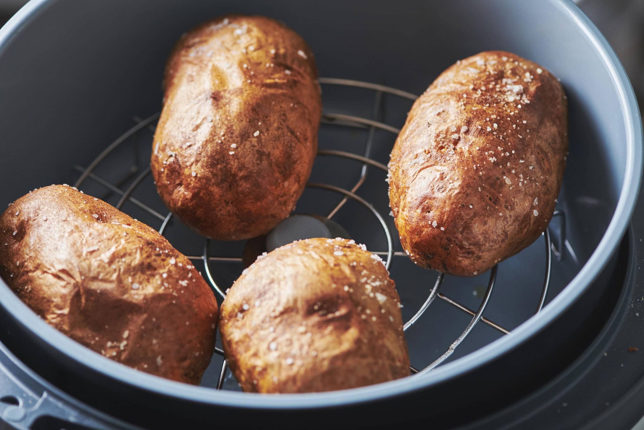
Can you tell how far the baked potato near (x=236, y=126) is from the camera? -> approximately 35.6 cm
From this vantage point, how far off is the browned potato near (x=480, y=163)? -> approximately 34.0 cm
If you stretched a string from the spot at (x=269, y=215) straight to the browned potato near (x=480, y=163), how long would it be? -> approximately 8.7 cm
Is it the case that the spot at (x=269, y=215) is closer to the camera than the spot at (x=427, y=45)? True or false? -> true
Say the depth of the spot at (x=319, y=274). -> approximately 30.7 cm
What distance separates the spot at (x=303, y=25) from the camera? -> approximately 42.4 cm
